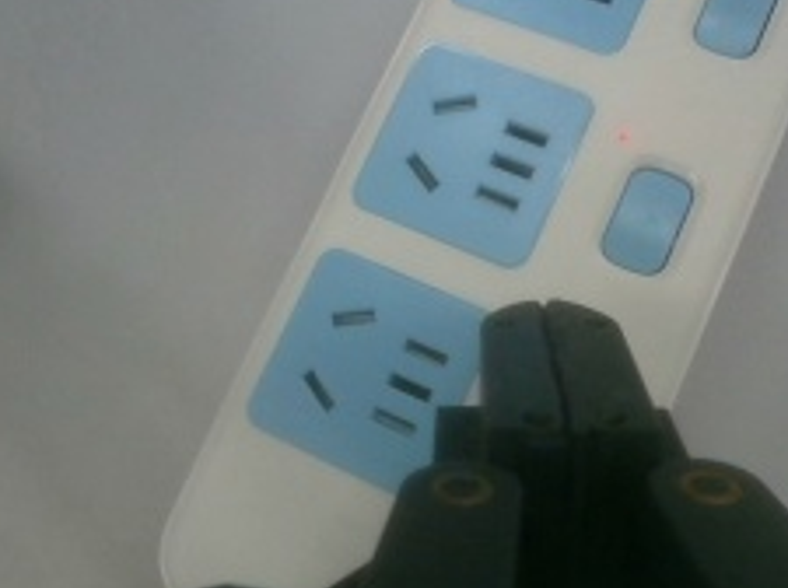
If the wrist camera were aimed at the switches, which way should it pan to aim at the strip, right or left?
Left
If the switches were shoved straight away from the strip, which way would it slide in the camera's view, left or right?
Right
